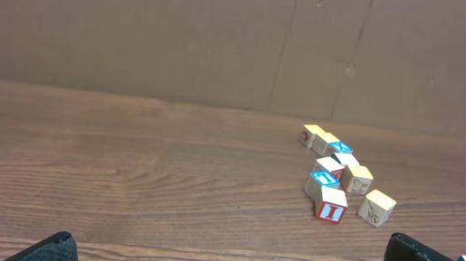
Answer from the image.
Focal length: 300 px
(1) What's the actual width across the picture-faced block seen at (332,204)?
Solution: Somewhere near 3.8 centimeters.
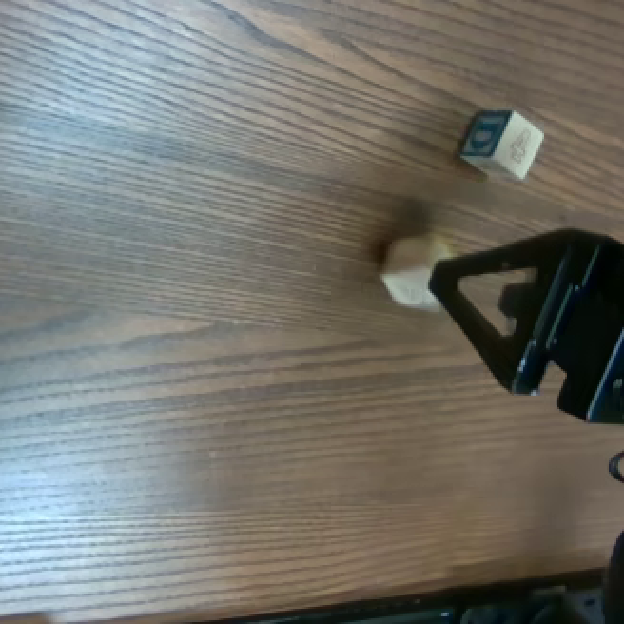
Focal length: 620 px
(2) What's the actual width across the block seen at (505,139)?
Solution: Somewhere near 4.2 centimeters.
